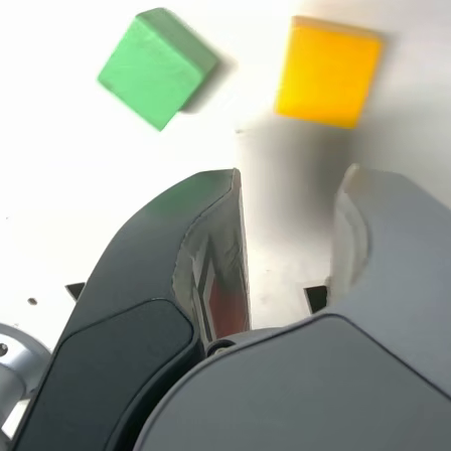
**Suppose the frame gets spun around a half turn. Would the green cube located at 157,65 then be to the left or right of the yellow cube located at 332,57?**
Right

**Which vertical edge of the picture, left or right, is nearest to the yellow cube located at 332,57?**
Right

